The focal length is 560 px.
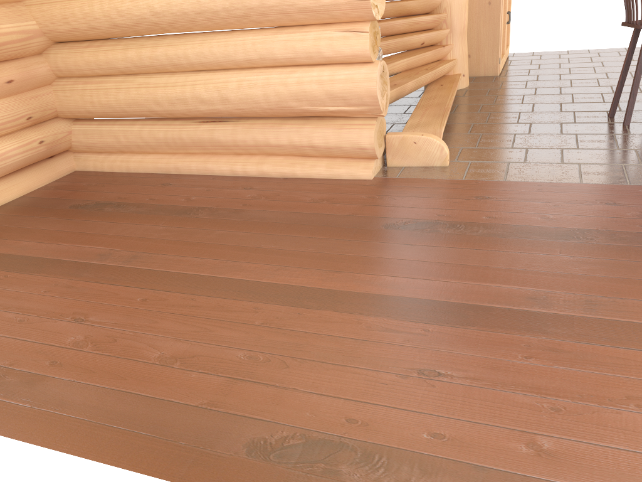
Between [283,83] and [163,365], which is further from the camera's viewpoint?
[283,83]

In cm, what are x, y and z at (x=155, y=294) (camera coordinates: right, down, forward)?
(-93, 30, 311)

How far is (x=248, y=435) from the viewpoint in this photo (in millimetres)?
2076

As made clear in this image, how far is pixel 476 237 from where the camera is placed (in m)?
3.35

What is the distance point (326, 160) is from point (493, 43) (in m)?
4.24

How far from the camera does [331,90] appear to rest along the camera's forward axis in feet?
13.9

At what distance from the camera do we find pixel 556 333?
244cm

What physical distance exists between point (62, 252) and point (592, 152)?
161 inches

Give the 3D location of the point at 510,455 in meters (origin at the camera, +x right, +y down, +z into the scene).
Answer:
(0.64, 0.72, 1.88)

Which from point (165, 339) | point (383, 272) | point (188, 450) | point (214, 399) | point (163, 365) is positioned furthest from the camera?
point (383, 272)

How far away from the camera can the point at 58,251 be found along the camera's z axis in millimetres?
3765

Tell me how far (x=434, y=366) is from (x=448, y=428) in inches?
13.9

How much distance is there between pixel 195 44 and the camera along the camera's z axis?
14.8 feet

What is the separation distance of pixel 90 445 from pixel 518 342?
1791 mm

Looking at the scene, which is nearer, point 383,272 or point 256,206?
point 383,272

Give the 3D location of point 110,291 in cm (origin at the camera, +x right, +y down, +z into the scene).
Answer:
(-121, 29, 319)

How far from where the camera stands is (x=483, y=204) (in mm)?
3773

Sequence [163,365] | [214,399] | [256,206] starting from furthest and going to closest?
[256,206] > [163,365] > [214,399]

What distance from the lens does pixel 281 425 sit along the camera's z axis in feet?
6.91

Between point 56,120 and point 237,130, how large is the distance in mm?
1947

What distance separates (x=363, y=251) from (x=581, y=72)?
18.4ft

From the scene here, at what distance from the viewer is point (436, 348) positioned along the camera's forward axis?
2.43 meters
